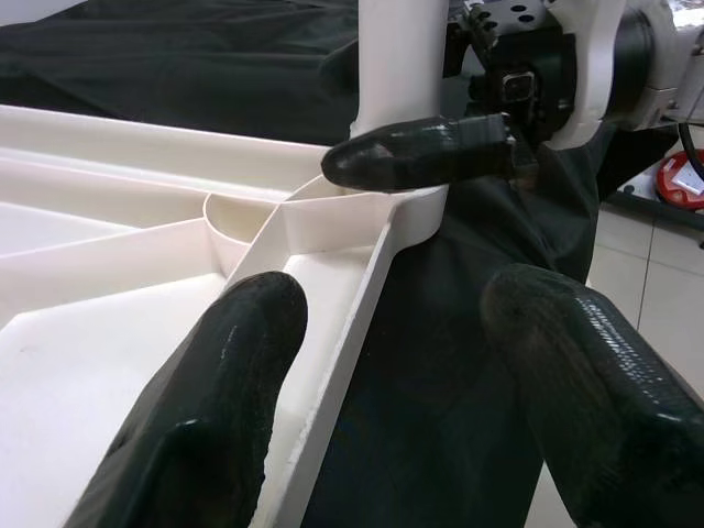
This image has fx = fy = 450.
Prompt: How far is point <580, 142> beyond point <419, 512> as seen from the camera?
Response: 0.024 m

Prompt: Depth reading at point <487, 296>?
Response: 0.100 m

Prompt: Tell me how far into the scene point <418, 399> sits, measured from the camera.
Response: 0.187 m

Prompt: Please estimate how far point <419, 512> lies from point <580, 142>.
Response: 0.154 m

